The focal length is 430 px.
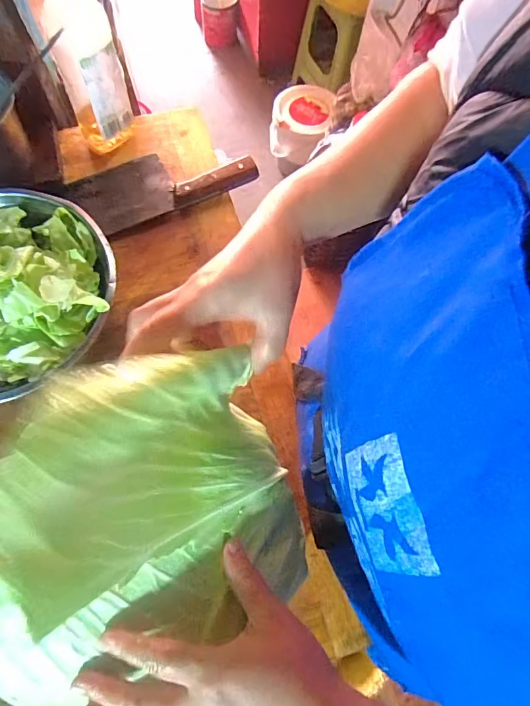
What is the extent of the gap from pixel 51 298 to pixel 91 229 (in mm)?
94

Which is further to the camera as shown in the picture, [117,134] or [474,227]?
[117,134]

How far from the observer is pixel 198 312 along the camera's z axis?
0.292 metres

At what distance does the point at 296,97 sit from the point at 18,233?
1.269m

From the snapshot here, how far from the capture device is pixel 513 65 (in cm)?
16.7

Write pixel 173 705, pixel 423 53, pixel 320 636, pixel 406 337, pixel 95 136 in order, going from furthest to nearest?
1. pixel 423 53
2. pixel 95 136
3. pixel 320 636
4. pixel 173 705
5. pixel 406 337

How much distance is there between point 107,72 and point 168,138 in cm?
12.1

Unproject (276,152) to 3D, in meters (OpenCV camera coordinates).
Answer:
(0.036, -0.708, 1.520)

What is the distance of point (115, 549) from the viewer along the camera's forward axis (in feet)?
0.889

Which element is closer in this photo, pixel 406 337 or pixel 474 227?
pixel 474 227

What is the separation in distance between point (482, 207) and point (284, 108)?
4.820 feet

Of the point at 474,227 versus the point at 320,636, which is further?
the point at 320,636

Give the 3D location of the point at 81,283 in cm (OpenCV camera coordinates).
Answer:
(-20.0, -7.5, 46.0)

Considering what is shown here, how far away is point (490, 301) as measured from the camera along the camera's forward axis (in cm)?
16.6

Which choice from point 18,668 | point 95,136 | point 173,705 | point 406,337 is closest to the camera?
point 406,337

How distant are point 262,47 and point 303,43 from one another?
0.651ft

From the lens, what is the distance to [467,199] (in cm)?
18.3

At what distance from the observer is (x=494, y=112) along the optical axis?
0.572 feet

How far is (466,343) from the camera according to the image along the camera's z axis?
0.172 meters

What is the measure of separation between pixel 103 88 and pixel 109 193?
0.116 meters

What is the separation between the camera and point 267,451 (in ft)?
1.182

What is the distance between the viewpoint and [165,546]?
0.968ft

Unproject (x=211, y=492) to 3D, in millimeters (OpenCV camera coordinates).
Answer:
(-42, 105, 324)
